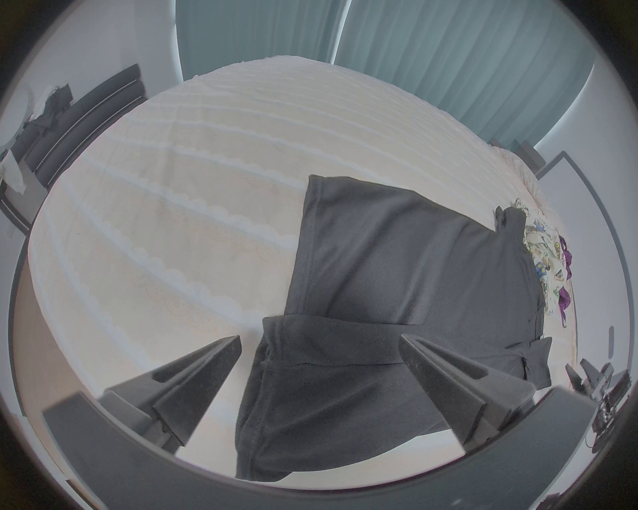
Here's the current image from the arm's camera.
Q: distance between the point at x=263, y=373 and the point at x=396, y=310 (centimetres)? 12.5 centimetres
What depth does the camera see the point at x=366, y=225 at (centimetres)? 18.0 centimetres
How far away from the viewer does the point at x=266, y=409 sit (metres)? 0.094 metres
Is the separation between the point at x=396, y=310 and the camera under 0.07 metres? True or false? False
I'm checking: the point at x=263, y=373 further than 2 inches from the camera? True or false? True
